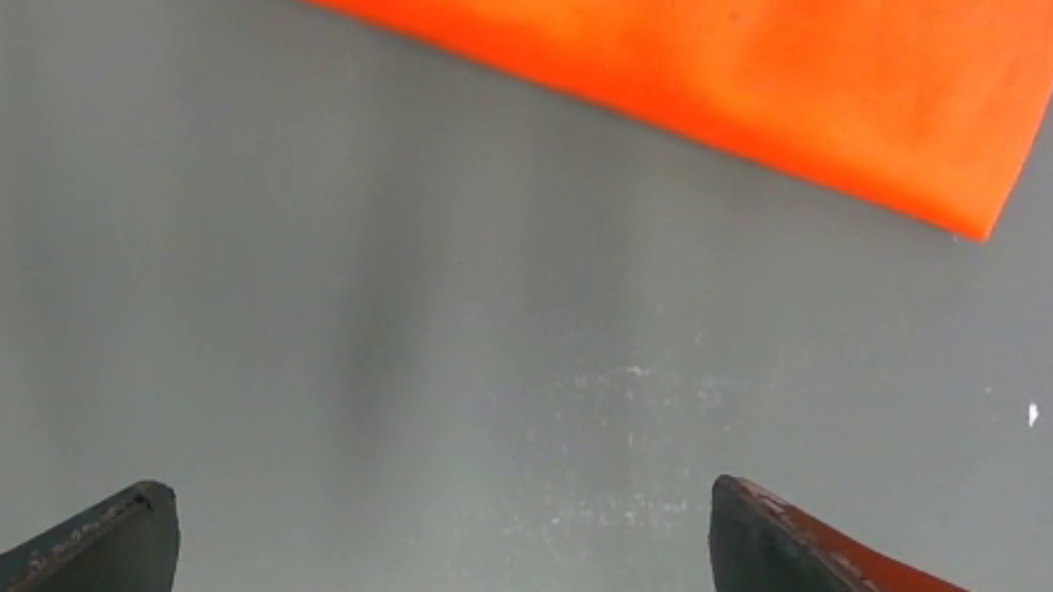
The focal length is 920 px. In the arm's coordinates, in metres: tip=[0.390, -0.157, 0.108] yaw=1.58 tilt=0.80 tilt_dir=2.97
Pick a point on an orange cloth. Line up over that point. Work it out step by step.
Orange cloth: at (840, 1)
Spot straight below the gripper: (381, 430)
Offset right in the image ≈ 0.104 m
Offset up in the image ≈ 0.101 m
Image right, in the arm's axes = (cos(yaw), sin(yaw)) = (cos(1.58), sin(1.58)) = (-0.009, 1.000)
Image up, in the arm's axes = (-sin(yaw), cos(yaw)) = (-1.000, -0.009)
Move = offset right × image right + offset up × image up = 0.104 × (-0.009, 1.000) + 0.101 × (-1.000, -0.009) = (-0.102, 0.103) m
New position = tip + move = (0.390, -0.157) + (-0.102, 0.103) = (0.288, -0.054) m
Length of the move = √((-0.102)² + 0.103²) = 0.145 m
Lined up before the move (within 0.02 m)? 0.145 ≥ 0.02, so no
